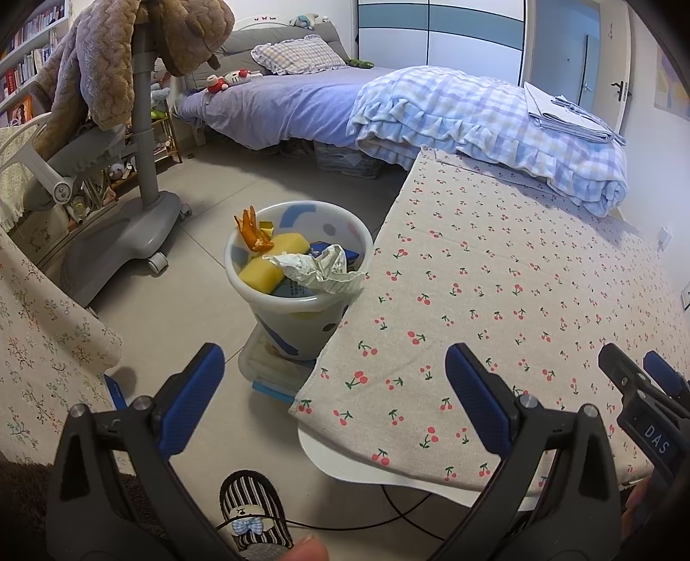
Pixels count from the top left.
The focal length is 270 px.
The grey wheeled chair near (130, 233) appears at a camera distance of 683 mm.
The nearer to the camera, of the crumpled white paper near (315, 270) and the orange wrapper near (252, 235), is the crumpled white paper.
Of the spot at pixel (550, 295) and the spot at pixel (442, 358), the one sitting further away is the spot at pixel (550, 295).
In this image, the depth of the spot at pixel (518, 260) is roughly 293 mm.
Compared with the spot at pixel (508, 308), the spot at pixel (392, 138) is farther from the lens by 318 mm.
